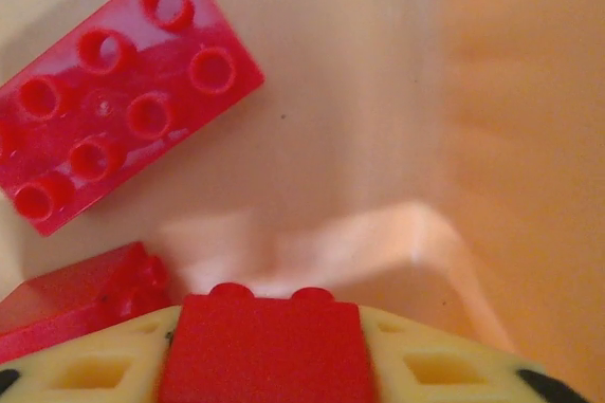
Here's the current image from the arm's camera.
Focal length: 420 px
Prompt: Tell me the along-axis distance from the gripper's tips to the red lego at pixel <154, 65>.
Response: 0.7 inches

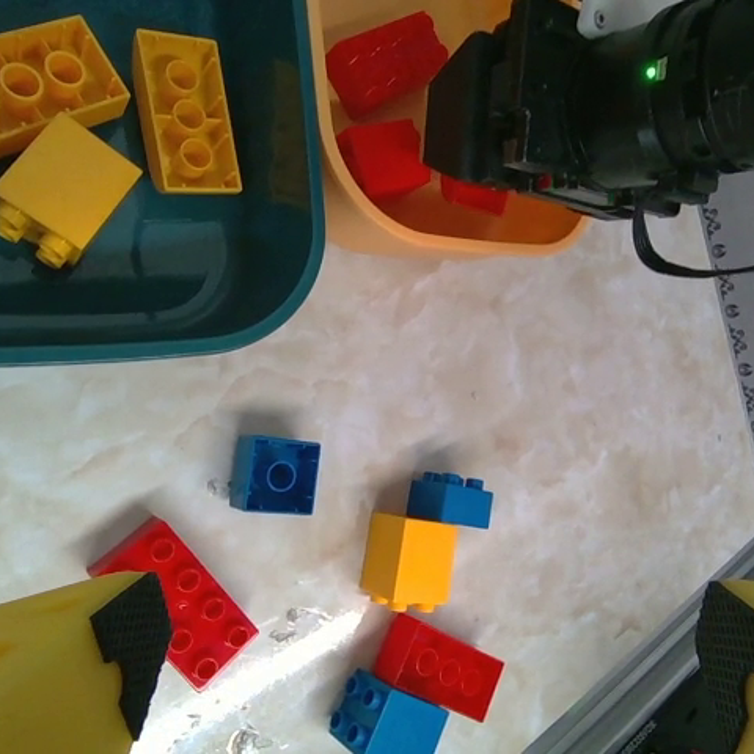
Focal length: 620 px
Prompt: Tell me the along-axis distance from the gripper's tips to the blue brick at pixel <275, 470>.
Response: 6.0 inches

